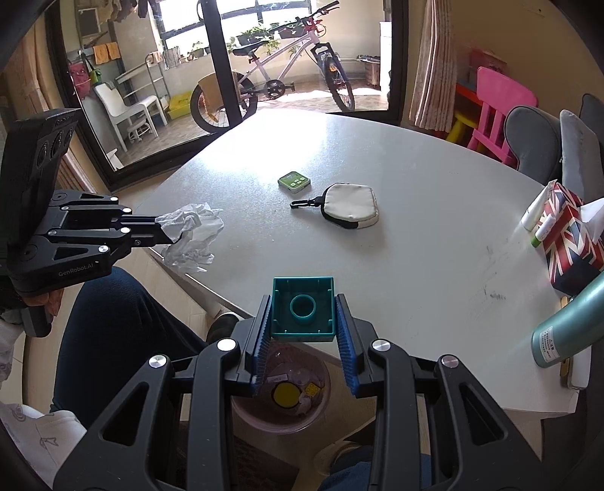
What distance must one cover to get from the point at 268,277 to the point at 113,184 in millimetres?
1866

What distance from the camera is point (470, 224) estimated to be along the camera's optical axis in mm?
290

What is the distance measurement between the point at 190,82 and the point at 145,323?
304.8cm

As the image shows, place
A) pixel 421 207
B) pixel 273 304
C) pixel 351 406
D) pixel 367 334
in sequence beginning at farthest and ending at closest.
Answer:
1. pixel 351 406
2. pixel 421 207
3. pixel 273 304
4. pixel 367 334

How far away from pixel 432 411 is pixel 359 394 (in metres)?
0.028

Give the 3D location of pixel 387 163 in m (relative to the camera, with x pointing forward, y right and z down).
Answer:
(0.396, 0.160, -0.152)

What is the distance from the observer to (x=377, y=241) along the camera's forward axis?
0.289 meters

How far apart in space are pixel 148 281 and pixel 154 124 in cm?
224.9

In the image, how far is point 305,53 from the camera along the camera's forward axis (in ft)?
4.100

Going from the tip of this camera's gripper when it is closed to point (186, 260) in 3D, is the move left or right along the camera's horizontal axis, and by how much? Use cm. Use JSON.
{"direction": "left", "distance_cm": 9.7}

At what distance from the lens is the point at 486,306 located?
211 mm

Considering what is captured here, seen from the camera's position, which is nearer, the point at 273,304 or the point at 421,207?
the point at 273,304

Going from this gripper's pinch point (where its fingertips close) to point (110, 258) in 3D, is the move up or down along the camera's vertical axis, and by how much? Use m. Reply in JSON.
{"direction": "up", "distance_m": 0.028}

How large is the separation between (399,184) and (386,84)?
2.301 metres

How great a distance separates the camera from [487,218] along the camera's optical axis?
29.5cm

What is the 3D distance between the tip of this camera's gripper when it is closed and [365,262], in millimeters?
163

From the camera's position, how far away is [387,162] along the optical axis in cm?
39.6

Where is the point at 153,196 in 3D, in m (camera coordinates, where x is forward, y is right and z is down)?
(0.418, -0.320, -0.103)

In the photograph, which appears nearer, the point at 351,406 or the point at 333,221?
the point at 333,221

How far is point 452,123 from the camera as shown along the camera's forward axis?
1075 millimetres

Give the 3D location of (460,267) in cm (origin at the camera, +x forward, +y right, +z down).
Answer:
(25.0, 20.6, 2.9)

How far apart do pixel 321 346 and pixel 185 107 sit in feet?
9.734

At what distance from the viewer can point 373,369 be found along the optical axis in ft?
0.229

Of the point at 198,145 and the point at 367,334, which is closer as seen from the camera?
the point at 367,334

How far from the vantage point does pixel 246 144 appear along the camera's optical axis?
496 millimetres

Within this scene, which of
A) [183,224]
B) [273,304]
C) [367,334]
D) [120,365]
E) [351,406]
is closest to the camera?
[367,334]

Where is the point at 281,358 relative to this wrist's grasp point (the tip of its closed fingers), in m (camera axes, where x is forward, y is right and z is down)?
(0.433, -0.055, 0.266)
